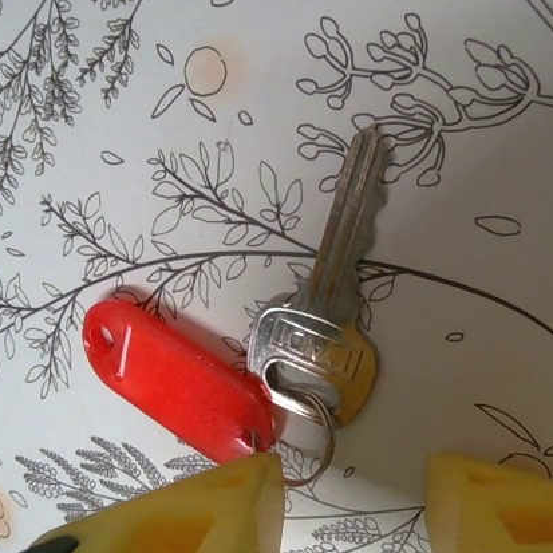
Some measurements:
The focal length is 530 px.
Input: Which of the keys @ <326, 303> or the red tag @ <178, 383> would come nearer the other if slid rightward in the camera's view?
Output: the red tag
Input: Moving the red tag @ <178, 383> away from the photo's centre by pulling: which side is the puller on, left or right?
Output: left
